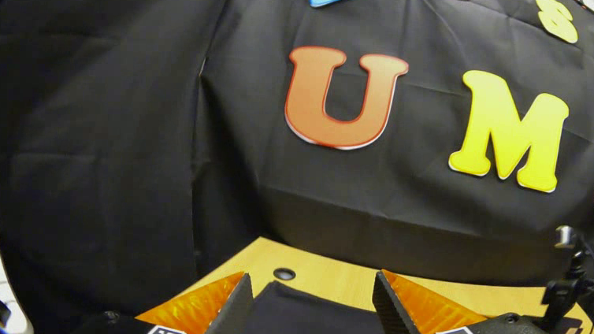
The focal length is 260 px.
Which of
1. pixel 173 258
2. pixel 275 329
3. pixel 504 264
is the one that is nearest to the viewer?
pixel 275 329

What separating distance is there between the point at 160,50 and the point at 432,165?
31.26 inches

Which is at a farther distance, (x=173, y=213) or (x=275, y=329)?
(x=173, y=213)

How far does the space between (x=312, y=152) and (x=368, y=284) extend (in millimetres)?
397

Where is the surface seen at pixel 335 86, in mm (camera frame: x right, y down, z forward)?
(95, -233, 603)

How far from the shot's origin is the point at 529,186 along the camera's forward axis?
438mm

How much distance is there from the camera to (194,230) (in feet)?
2.492

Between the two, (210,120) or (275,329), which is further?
(210,120)

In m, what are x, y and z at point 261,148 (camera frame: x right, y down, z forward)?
(-0.095, -0.057, 0.676)

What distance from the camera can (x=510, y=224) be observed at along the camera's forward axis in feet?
1.513

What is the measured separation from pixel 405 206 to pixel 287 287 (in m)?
0.351

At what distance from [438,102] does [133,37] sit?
31.42 inches

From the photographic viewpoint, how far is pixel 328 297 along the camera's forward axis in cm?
46.0

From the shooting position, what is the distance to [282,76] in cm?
66.0

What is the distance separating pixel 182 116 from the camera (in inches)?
26.46

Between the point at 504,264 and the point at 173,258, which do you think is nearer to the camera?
the point at 504,264

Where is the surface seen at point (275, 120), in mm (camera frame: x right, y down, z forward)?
(-59, -142, 659)

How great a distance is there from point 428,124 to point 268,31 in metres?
0.543

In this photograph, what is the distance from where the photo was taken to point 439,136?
52.1 centimetres

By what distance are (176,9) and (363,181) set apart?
0.783 metres

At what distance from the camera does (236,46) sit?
657mm

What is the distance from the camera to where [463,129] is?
49.8 cm

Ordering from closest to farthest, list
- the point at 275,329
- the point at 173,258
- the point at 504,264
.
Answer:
the point at 275,329 → the point at 504,264 → the point at 173,258
